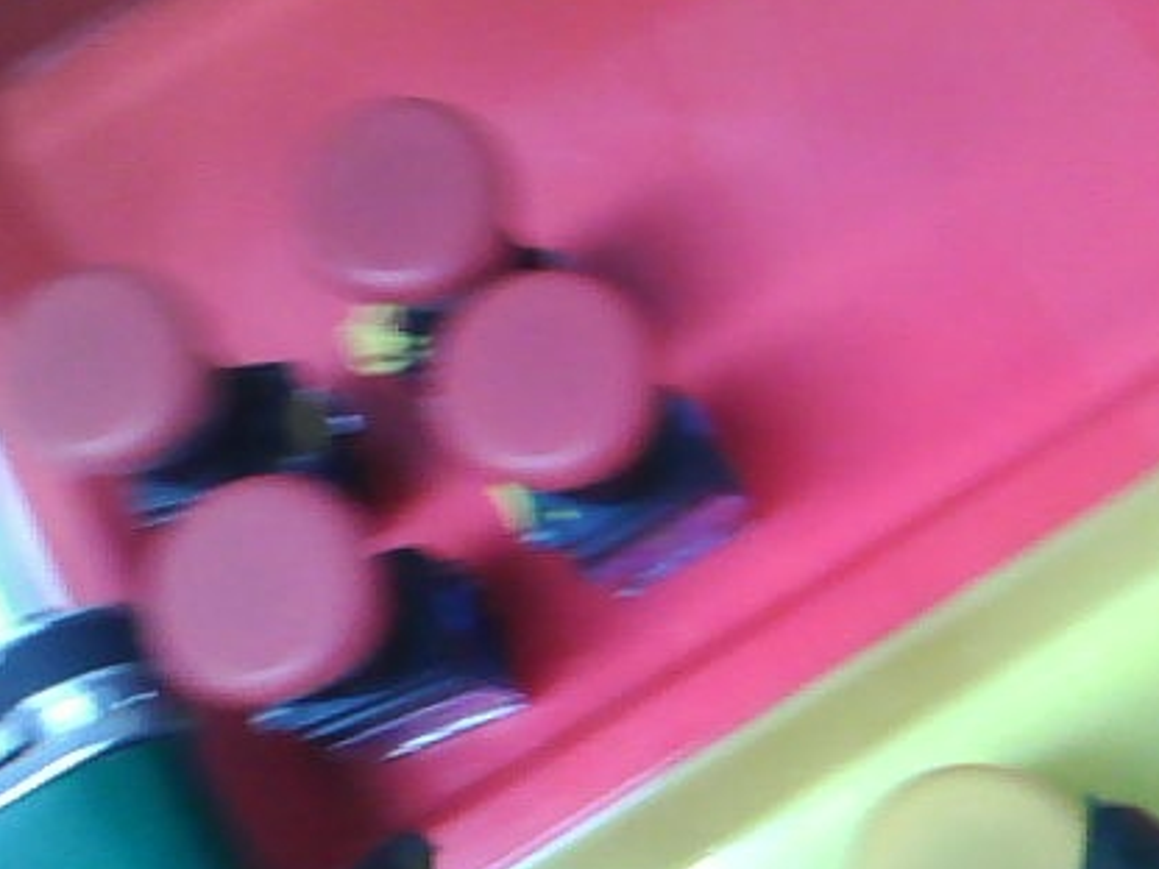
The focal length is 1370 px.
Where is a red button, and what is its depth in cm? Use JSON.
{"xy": [541, 369], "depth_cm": 22.2}
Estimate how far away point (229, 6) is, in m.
0.343
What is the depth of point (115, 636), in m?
0.234
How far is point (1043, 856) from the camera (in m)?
0.195
